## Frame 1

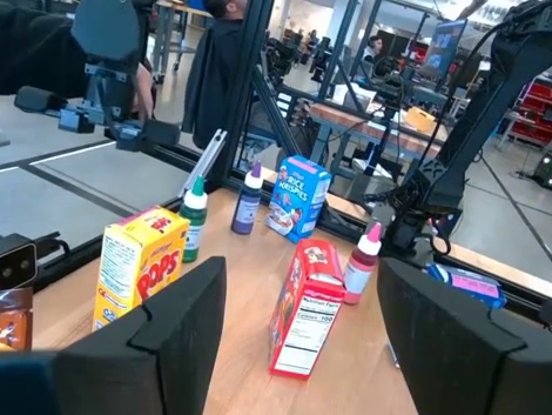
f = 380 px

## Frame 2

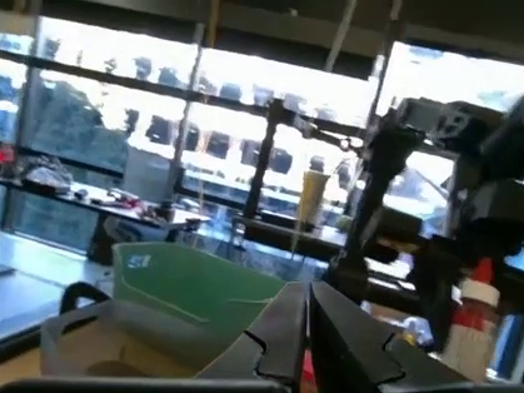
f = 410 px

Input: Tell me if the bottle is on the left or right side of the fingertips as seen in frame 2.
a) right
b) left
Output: a) right
